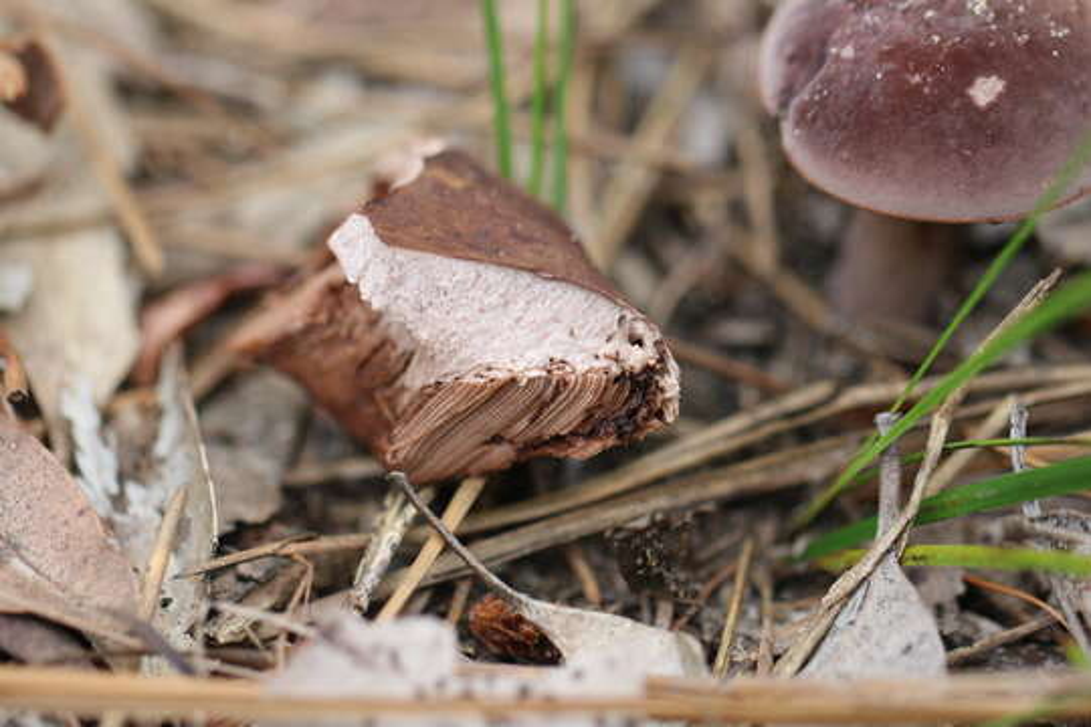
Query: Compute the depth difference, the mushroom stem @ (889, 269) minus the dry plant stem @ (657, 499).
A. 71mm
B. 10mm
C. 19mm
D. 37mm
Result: D. 37mm
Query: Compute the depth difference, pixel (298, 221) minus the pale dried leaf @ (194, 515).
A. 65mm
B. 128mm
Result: A. 65mm
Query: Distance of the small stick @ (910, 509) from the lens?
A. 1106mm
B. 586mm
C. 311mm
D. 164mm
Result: D. 164mm
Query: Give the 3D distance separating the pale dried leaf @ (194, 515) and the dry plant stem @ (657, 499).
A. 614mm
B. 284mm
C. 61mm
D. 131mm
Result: C. 61mm
